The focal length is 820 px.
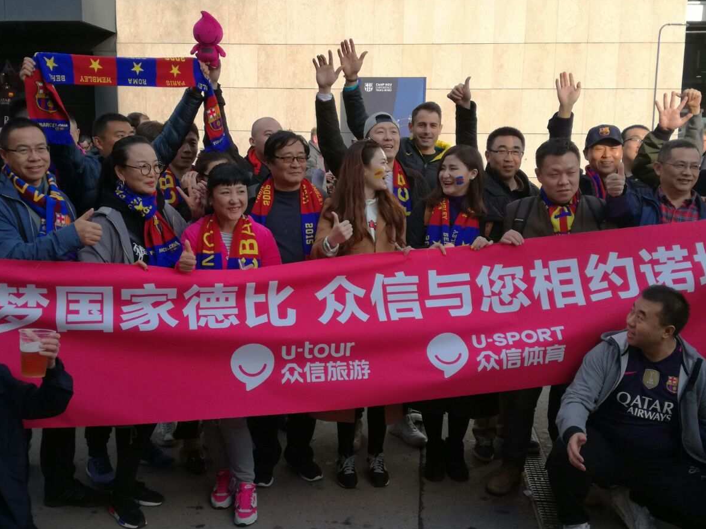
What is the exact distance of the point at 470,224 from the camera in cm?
446

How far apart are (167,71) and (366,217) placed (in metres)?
1.62

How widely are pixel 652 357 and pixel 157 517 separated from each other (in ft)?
8.25

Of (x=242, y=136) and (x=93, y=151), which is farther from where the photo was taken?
(x=242, y=136)

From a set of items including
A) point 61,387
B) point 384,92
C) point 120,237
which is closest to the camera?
point 61,387

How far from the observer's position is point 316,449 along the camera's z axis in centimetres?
503

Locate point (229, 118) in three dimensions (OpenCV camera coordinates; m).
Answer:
(-2.03, -2.40, 13.43)

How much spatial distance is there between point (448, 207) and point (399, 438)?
5.20 ft

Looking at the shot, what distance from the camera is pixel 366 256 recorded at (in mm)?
4198

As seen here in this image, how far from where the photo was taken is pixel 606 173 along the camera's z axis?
18.1ft

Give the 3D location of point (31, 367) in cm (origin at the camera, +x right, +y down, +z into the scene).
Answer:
(-129, 41, 328)

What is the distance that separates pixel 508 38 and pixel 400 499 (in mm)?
10076

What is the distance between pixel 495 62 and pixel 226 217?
986 cm

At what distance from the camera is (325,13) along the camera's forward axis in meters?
13.1

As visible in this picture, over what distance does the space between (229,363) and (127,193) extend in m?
0.98

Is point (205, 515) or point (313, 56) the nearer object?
point (205, 515)

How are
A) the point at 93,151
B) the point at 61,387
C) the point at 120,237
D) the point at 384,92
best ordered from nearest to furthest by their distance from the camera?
the point at 61,387 → the point at 120,237 → the point at 93,151 → the point at 384,92

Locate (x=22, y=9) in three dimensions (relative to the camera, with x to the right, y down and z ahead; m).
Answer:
(-5.07, -3.92, 12.51)

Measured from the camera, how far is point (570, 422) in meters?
3.73

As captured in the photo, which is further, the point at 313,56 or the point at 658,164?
the point at 313,56

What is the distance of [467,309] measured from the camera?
4.22m

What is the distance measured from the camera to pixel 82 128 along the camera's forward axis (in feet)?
47.4

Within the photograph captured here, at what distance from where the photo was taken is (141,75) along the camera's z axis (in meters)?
4.96
